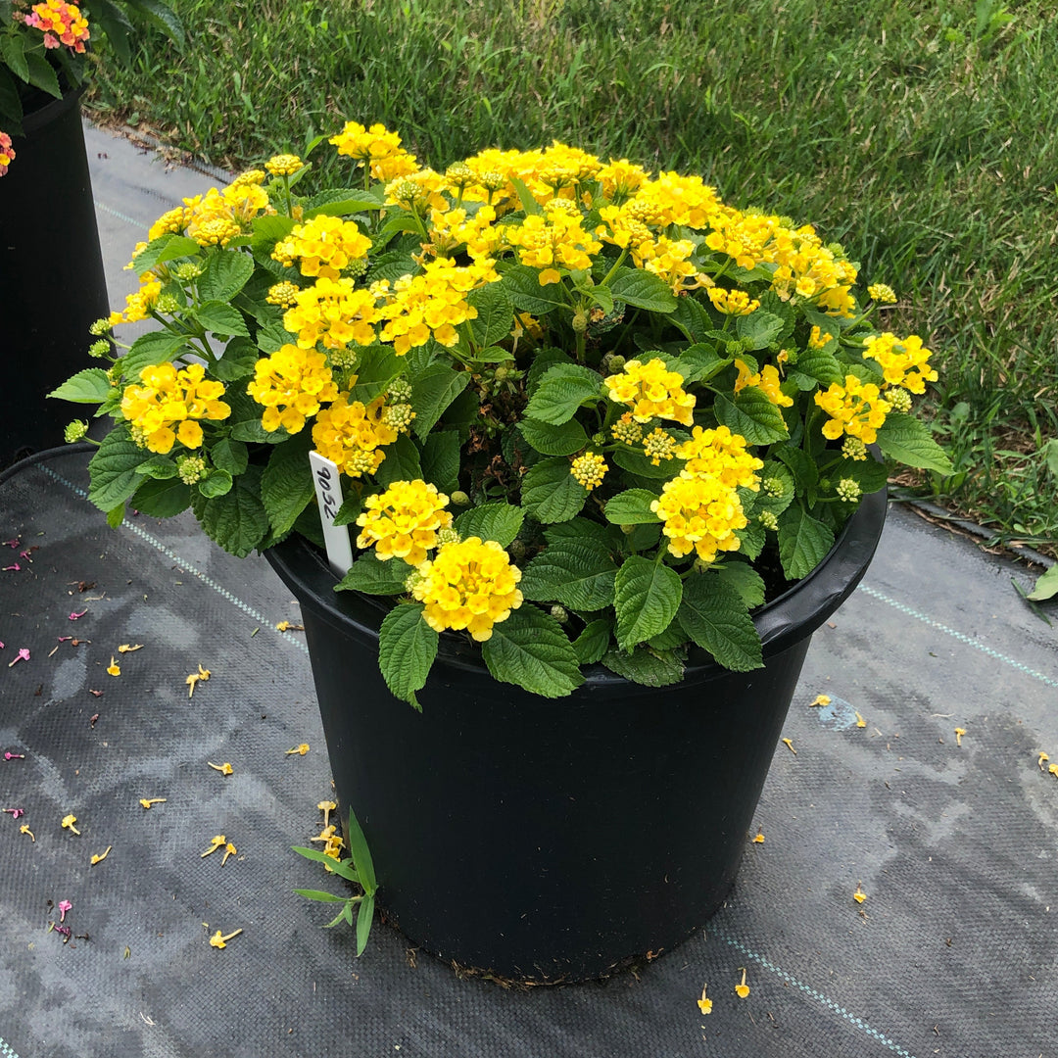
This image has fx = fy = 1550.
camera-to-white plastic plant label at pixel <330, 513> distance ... 68.5 cm
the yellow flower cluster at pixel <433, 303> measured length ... 5.8 cm
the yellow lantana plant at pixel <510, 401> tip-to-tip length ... 39.1 cm
